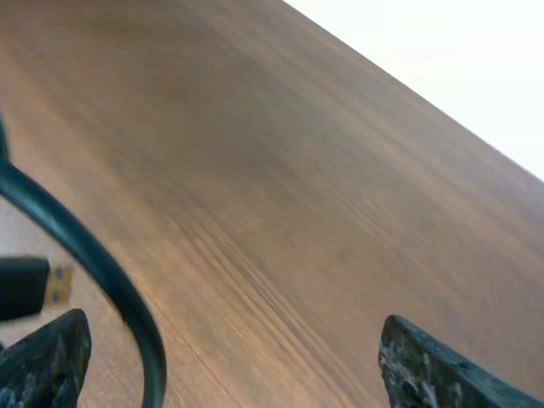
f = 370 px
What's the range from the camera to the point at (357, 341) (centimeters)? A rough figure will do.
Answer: about 39 cm
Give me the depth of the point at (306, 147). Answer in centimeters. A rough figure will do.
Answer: about 50 cm
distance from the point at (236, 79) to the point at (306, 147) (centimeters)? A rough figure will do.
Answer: about 15 cm
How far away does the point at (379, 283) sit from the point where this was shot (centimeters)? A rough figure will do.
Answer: about 43 cm
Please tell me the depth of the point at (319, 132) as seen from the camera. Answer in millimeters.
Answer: about 518 mm
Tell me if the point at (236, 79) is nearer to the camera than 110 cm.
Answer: yes
